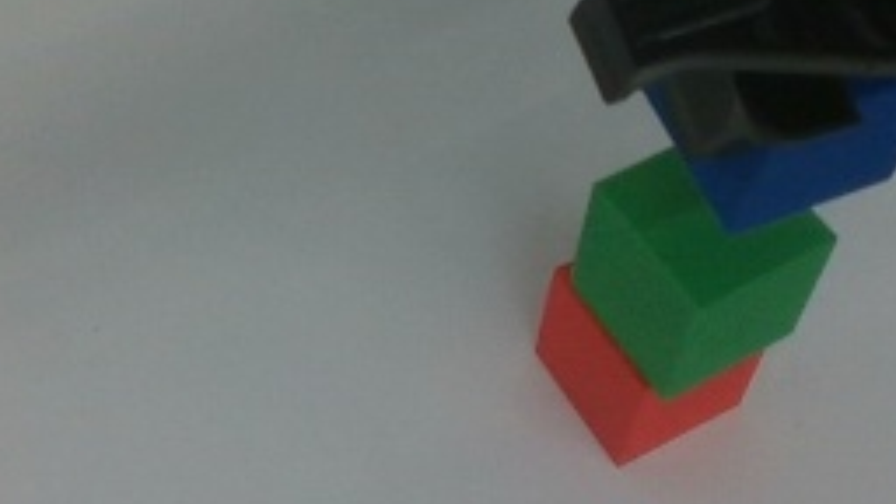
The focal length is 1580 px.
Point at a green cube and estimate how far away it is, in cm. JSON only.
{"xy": [698, 292], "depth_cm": 42.2}
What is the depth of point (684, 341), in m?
0.43
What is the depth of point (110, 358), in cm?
50.2
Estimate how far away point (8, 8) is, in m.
0.59
